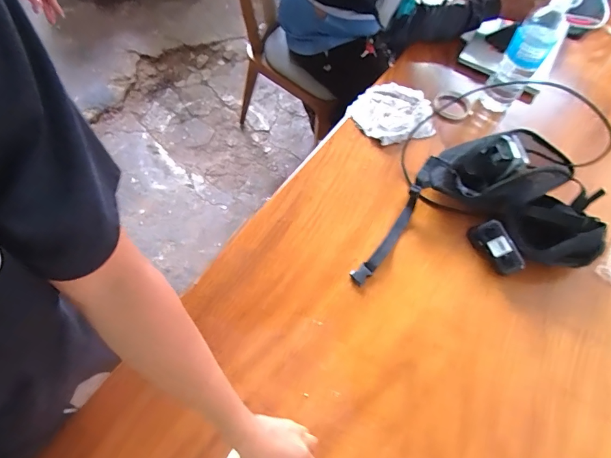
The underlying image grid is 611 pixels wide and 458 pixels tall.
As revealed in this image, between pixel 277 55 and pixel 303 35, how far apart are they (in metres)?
0.222

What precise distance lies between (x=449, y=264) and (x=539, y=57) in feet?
1.547

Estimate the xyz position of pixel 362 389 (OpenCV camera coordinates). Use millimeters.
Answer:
(92, 258, 621)

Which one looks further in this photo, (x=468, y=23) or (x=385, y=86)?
(x=468, y=23)

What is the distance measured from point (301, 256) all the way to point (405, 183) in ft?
0.943

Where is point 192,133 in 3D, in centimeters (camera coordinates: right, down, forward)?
(-56.1, -47.5, 188.8)

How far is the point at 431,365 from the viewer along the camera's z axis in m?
0.660

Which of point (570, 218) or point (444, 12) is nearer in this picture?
point (570, 218)

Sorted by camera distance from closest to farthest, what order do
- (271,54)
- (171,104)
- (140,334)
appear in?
(140,334), (271,54), (171,104)

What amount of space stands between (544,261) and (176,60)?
82.47 inches

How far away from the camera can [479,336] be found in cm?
68.8

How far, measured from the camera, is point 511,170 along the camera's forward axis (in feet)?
2.518

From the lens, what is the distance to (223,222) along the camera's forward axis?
164.1 centimetres

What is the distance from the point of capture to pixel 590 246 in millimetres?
703

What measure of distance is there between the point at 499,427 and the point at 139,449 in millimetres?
552

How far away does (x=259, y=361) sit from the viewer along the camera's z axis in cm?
62.6

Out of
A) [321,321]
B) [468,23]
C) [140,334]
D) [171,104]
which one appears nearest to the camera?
[140,334]

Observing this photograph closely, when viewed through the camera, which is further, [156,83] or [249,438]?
[156,83]

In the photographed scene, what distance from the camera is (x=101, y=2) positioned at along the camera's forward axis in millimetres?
2169

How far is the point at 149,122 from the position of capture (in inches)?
74.61

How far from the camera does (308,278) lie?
704 millimetres

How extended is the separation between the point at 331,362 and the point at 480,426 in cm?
25.3

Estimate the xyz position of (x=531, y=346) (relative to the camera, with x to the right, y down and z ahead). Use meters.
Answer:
(0.390, 0.203, 0.677)
